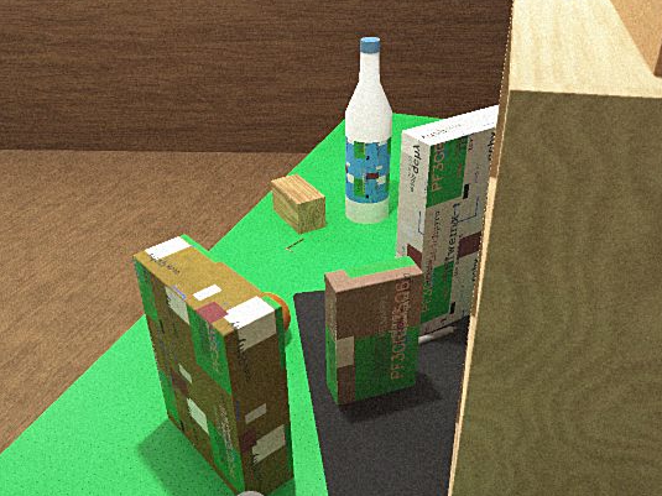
### How far are the bottle at <368, 142> and the box at <219, 363> from each other? Tell me briefly.
About 57.5 centimetres, straight-line.

### How far does the surface at <275, 438> sit from the block at <298, 203>? Tell me briefly.
Roughly 50.5 centimetres.

### Report the point-to-point distance between the surface at <222, 389> and the surface at <382, 205>. Tell me briefly.
~60.3 centimetres

### Estimate the real-world distance between the surface at <417, 416> and the surface at <352, 370>. Tell me briefly.
About 9.3 centimetres apart.

### What's the as-the-crow-flies distance from the surface at <356, 167> to the surface at <535, 304>? Answer in a sentence.
My estimate is 74.4 centimetres.

### In terms of distance to the camera, which is greater: the bottle at <368, 142> or the box at <219, 363>? Answer in a sentence.
The bottle is farther.

### Find the distance between the block at <298, 203> and the camera. Tell me briefly.
Around 103.7 centimetres.

### Say which is more distant from the camera: the surface at <382, 205> or the surface at <417, 416>. Tell me briefly.
Looks like the surface at <382, 205>.

